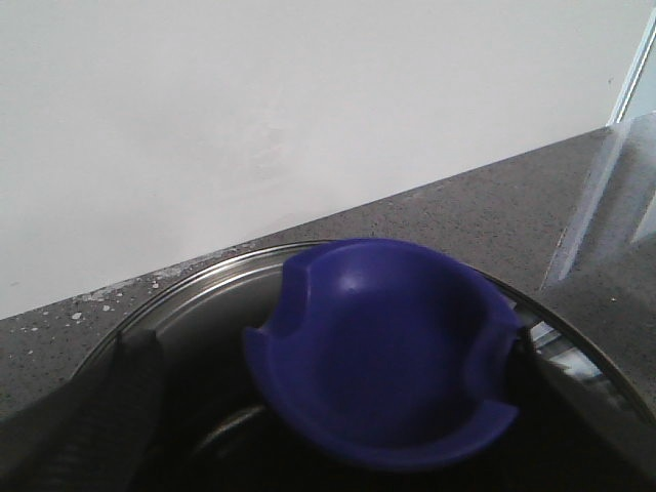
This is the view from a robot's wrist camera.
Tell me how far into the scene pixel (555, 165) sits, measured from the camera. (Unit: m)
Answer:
About 0.580m.
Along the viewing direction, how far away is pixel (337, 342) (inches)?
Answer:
I'd estimate 4.6in.
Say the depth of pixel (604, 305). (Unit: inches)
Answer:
The depth is 16.0in.
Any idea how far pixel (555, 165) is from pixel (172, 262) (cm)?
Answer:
Best guess: 43.2cm.
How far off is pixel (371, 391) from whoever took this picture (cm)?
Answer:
It's 10.6cm away.
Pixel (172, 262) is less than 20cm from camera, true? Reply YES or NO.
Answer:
NO
